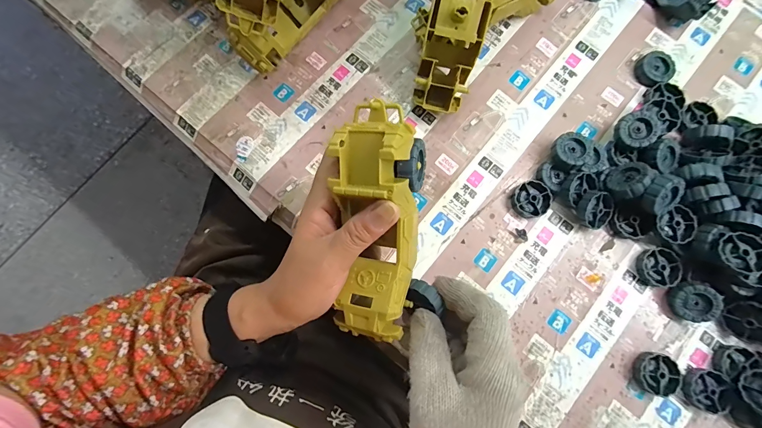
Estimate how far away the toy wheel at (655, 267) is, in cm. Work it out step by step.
Endpoints: (634, 267), (683, 267)
Physical size ≈ 5.2 cm
Apparent size = 683 − 634 = 49 px
Focal length ≈ 330 px
Depth = focal length × physical size / apparent size = 330 × 5.2 / 49 = 35.0 cm
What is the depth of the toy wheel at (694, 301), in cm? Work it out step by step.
Endpoints: (666, 301), (724, 302)
Physical size ≈ 5.8 cm
Apparent size = √((724 − 666)² + (302 − 301)²) = 58 px
Depth = focal length × physical size / apparent size = 330 × 5.8 / 58 = 33.0 cm
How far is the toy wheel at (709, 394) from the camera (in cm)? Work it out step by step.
Endpoints: (680, 389), (731, 389)
Physical size ≈ 5.0 cm
Apparent size = 731 − 680 = 51 px
Depth = focal length × physical size / apparent size = 330 × 5.0 / 51 = 32.4 cm
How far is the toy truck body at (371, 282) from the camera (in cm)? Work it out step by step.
Endpoints: (375, 98), (375, 340)
Physical size ≈ 17.4 cm
Apparent size = 340 − 98 = 242 px
Depth = focal length × physical size / apparent size = 330 × 17.4 / 242 = 23.7 cm
